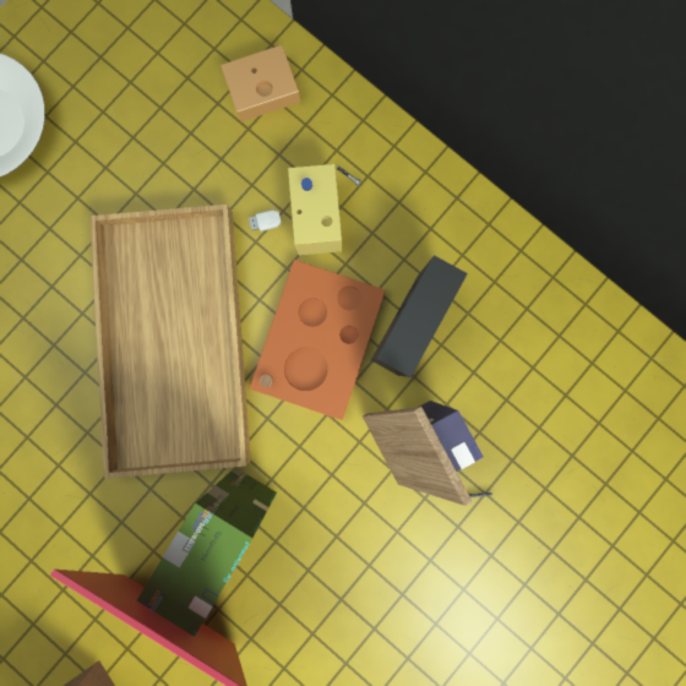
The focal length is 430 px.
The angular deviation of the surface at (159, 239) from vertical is 90°.
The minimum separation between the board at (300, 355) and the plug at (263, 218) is 0.044 meters.
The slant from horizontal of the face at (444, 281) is 0°.
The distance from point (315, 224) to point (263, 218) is 0.072 meters.
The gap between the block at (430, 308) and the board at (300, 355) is 0.009 meters.
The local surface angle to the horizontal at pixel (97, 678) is 90°.
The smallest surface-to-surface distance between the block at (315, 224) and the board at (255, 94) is 0.090 meters.
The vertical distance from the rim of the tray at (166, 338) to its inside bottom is 0.017 meters.
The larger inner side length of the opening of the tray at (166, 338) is 0.268 meters.
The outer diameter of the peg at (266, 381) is 0.014 meters.
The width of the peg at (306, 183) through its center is 0.012 meters.
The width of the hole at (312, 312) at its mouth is 0.031 meters.
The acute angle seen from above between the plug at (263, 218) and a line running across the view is 15°.
